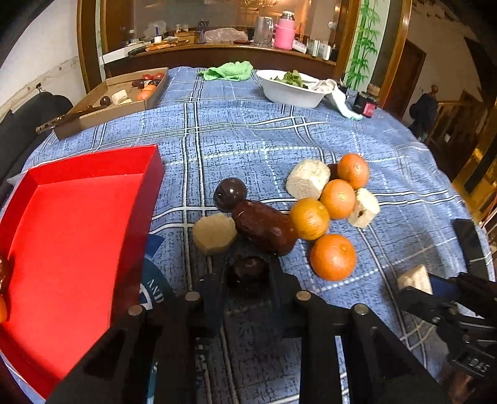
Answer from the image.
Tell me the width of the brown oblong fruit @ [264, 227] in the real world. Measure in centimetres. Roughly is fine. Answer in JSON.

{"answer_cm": 3}

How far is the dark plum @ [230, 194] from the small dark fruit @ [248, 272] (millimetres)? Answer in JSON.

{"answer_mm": 62}

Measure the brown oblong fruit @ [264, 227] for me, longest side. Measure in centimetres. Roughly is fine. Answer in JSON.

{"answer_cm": 5}

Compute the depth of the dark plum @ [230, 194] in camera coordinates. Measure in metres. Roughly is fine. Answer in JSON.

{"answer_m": 0.14}

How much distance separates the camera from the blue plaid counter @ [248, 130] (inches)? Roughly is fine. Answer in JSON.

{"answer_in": 9}

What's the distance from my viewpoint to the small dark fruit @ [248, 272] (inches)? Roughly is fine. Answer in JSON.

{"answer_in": 4}

